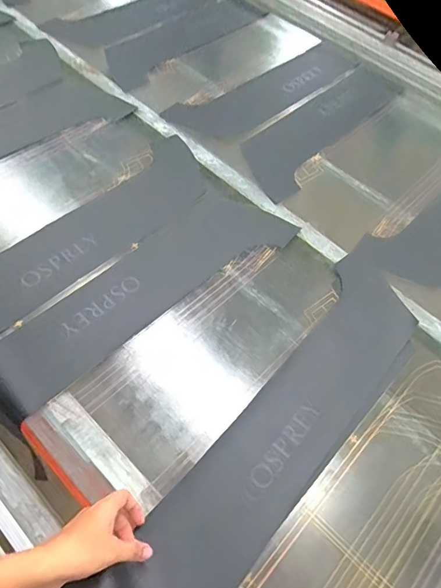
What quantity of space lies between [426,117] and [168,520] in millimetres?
1035

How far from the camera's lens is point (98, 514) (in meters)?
0.501

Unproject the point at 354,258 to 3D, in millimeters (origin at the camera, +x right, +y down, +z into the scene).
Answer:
(250, -66, 838)

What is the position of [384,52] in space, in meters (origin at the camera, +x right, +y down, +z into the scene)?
(0.431, -0.632, 1.178)

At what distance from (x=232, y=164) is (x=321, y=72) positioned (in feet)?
1.329

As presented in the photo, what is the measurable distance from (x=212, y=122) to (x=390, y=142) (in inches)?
15.90

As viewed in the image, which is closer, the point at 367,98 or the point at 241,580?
the point at 241,580

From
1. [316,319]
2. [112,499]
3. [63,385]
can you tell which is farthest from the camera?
[316,319]

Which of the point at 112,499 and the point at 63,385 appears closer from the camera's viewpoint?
the point at 112,499

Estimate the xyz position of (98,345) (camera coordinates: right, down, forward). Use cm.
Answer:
(-19.7, 8.3, 72.6)

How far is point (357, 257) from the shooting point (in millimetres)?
841

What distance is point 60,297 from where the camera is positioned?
750mm

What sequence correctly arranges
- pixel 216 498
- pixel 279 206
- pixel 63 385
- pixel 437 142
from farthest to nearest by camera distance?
pixel 437 142 > pixel 279 206 > pixel 63 385 > pixel 216 498

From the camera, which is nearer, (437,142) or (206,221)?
(206,221)

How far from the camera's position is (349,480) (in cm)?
63.3

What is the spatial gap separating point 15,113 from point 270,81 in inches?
23.09

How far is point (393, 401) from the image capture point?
27.55 inches

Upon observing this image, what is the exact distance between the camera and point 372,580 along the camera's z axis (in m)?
0.571

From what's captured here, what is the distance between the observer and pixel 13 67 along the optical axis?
40.66 inches

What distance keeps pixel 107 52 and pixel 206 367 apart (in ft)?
2.751

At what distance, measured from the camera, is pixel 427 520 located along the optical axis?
615 mm

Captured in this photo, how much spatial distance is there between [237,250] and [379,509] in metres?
0.466

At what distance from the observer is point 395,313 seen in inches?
30.62
